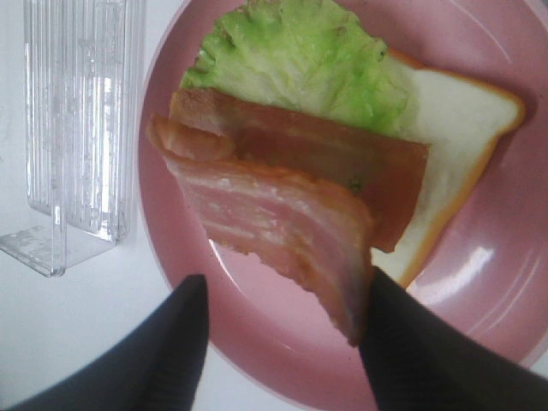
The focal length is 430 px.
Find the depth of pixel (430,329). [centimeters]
8 centimeters
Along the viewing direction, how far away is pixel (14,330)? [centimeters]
41 centimeters
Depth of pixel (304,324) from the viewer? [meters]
0.22 meters
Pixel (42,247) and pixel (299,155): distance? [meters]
0.21 meters
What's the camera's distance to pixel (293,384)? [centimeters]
20 centimeters
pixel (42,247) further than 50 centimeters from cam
no
